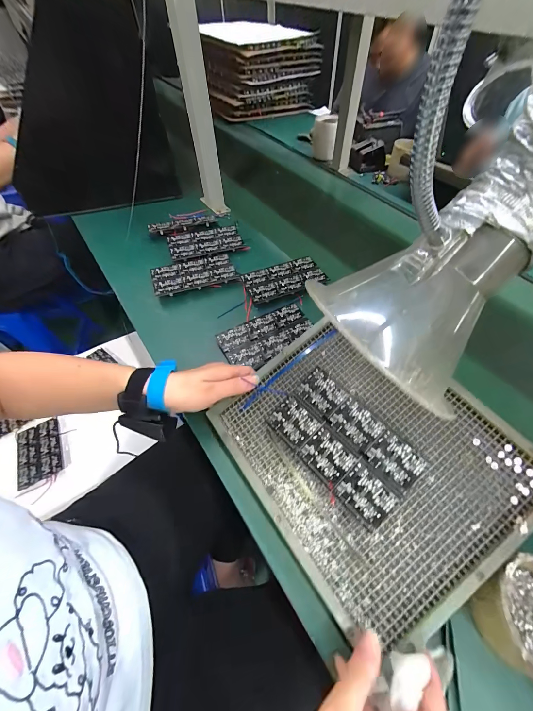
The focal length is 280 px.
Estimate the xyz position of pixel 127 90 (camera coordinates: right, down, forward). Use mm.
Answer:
(-223, -437, 489)

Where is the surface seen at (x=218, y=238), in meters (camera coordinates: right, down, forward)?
(-0.097, -0.256, 0.631)

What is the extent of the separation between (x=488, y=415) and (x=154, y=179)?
99.3 centimetres

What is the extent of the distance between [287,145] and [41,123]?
0.726m

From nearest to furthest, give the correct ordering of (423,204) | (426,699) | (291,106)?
(423,204), (426,699), (291,106)

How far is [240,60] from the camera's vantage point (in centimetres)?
96.3

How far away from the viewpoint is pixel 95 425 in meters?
0.808

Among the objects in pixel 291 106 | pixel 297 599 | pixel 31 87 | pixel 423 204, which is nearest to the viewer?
pixel 423 204

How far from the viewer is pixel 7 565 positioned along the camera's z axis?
0.765ft

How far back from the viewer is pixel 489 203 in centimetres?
17.9

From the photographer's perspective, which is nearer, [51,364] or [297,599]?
[297,599]

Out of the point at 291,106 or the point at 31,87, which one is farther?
the point at 291,106

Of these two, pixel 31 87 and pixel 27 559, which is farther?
pixel 31 87

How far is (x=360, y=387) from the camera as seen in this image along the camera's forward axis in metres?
0.332

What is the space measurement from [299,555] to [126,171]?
2.729 feet

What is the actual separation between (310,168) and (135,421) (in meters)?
0.931

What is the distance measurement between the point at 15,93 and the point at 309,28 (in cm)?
99.9

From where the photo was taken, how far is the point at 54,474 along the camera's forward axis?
0.707m

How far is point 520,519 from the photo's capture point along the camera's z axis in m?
0.241

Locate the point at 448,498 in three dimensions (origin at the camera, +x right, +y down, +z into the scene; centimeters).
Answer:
(18.2, 14.1, 26.6)

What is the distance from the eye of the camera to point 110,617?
1.041ft

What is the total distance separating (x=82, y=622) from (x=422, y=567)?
0.293 m

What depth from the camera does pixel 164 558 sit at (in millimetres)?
444
